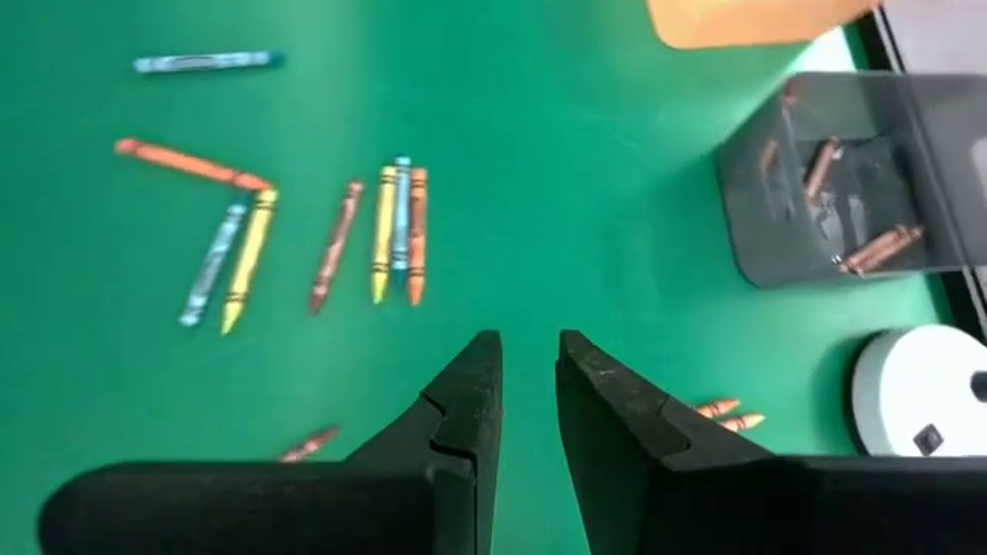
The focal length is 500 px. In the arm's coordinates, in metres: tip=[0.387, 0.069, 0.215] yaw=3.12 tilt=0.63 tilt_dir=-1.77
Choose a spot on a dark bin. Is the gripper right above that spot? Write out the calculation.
Dark bin: pixel (848, 178)
Where the gripper would land: (463, 389)
Error right in the image ≈ 0.319 m
Error up in the image ≈ 0.175 m
Image right, in the arm's axes = (cos(yaw), sin(yaw)) = (cos(3.12), sin(3.12)) = (-1.000, 0.022)
Image up, in the arm's axes = (-sin(yaw), cos(yaw)) = (-0.022, -1.000)
Move = error right × image right + error up × image up = 0.319 × (-1.000, 0.022) + 0.175 × (-0.022, -1.000) = (-0.323, -0.168) m
New position = tip + move = (0.387, 0.069) + (-0.323, -0.168) = (0.064, -0.099) m
Length of the move = √((-0.323)² + (-0.168)²) = 0.364 m
Lined up (within 0.02 m)? 0.364 ≥ 0.02, so no
